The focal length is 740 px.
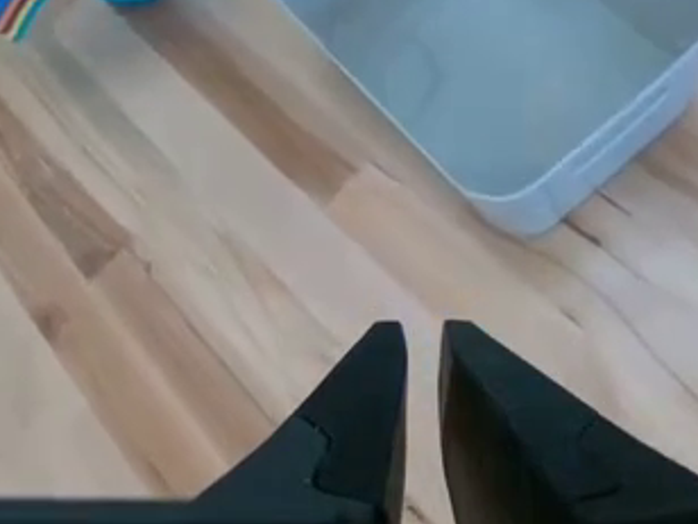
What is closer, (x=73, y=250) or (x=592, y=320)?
(x=592, y=320)

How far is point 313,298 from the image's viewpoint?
396 mm

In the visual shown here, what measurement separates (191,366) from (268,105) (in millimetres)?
160

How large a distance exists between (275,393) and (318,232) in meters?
0.089

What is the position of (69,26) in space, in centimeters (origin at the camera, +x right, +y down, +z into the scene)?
(-20.0, -16.8, 51.7)

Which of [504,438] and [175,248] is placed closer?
[504,438]

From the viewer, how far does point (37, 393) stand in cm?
44.0

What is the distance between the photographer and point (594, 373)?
33.8cm

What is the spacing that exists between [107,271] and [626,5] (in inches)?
12.93

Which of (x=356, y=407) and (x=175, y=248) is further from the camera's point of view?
(x=175, y=248)

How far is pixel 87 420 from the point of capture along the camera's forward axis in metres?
0.423

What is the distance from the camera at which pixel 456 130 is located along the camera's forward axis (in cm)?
39.4

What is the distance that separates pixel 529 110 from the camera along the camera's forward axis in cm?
38.3

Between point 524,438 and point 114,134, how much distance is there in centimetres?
44.8

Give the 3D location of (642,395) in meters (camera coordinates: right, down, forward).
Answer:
(0.130, 0.059, 0.329)

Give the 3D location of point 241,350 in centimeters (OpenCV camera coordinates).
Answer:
(-5.8, 4.7, 40.2)

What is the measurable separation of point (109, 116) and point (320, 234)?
18.0cm

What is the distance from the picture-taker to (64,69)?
0.507 metres

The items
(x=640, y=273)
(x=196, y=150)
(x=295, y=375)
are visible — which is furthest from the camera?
(x=196, y=150)

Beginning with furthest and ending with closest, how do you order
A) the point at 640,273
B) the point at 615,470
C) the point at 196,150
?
the point at 196,150 > the point at 640,273 > the point at 615,470

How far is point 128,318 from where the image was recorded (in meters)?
0.433

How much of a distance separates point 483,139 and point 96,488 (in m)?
0.283

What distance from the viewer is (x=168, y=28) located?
0.485 metres
